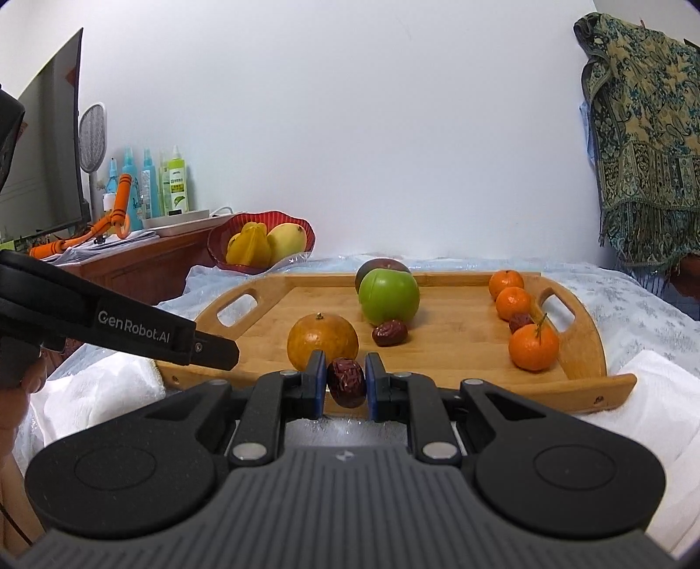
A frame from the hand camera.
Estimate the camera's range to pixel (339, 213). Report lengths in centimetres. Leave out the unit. 80.6
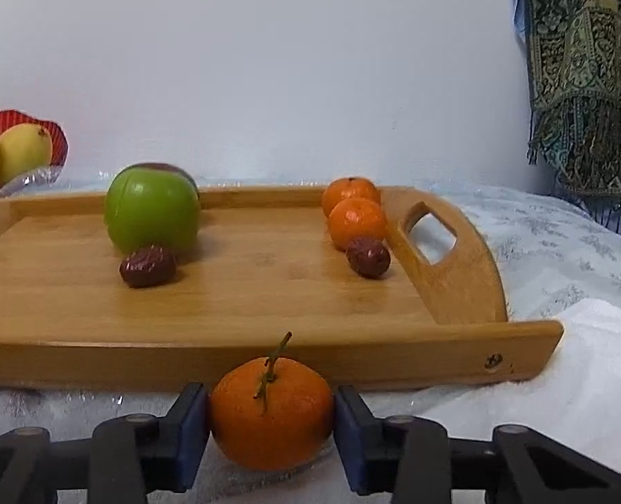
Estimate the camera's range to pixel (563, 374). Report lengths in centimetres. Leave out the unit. 19.7
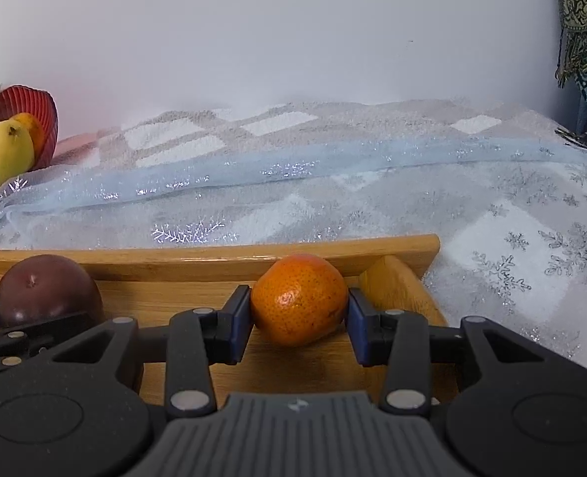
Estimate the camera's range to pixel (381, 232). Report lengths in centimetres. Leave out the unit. 23.3
